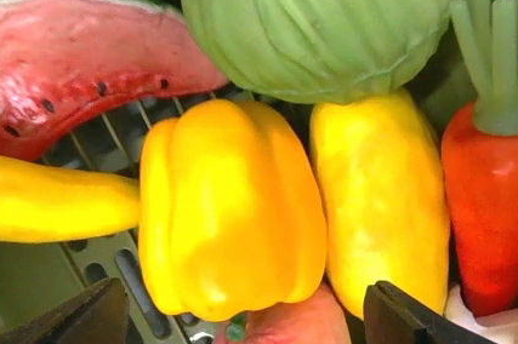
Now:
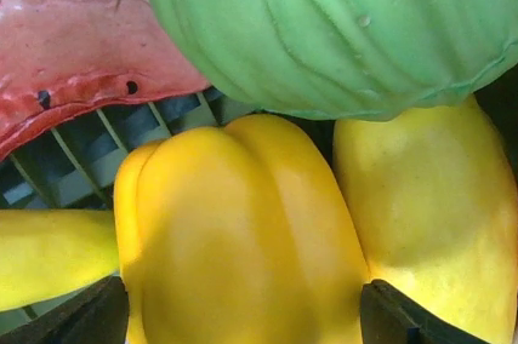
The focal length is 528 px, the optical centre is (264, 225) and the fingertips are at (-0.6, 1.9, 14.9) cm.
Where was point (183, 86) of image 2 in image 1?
[201, 85]
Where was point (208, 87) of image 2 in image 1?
[218, 87]
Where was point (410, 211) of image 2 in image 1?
[361, 175]
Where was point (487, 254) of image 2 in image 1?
[417, 211]
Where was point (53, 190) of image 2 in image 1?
[99, 164]
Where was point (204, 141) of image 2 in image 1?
[216, 107]
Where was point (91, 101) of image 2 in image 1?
[134, 92]
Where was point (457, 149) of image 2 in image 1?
[392, 126]
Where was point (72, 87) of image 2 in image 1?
[122, 81]
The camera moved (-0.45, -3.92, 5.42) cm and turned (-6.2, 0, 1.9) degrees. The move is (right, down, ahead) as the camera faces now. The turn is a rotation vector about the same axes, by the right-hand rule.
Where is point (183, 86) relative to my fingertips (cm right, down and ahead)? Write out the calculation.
Match in image 1: (201, 85)
Lens distortion: small
Without the rotation = (201, 85) rotated by (6.2, 0, -1.9) degrees = (193, 24)
Shift in y = 24 − 86 = -62 px
Pixels from centre = 24 − 225 = -201 px
Depth = (focal length × move down − pixels from centre × move ahead) / shift = (528 × (-3.92) − (-201) × 5.42) / (-62) = (-2069.76 − (-1089.42)) / (-62) = -980.34 / (-62) = 15.8 cm
Right of the camera = (x − centre x) × depth / focal length = (183 − 264) × 15.8 / 528 = -2.4 cm
Down from the camera = (y − centre y) × depth / focal length = (86 − 225) × 15.8 / 528 = -4.2 cm
Offset = (right, down, depth) − fingertips = (-2.4, -4.2, 15.8) − (-0.6, 1.9, 14.9) = (-1.8, -6.1, 0.9) cm
Would the fingertips close on that exact spot? no
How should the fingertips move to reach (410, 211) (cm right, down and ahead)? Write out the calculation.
Match in image 1: (361, 175)
Lens distortion: small
Without the rotation = (361, 175) rotated by (6.2, 0, -1.9) degrees = (360, 113)
Shift in y = 113 − 211 = -98 px
Pixels from centre = 113 − 225 = -112 px
Depth = (focal length × move down − pixels from centre × move ahead) / shift = (528 × (-3.92) − (-112) × 5.42) / (-98) = (-2069.76 − (-607.04)) / (-98) = -1462.72 / (-98) = 14.9 cm
Right of the camera = (x − centre x) × depth / focal length = (410 − 264) × 14.9 / 528 = 4.1 cm
Down from the camera = (y − centre y) × depth / focal length = (211 − 225) × 14.9 / 528 = -0.4 cm
Offset = (right, down, depth) − fingertips = (4.1, -0.4, 14.9) − (-0.6, 1.9, 14.9) = (4.7, -2.3, 0.0) cm
Would the fingertips close on that exact spot? no
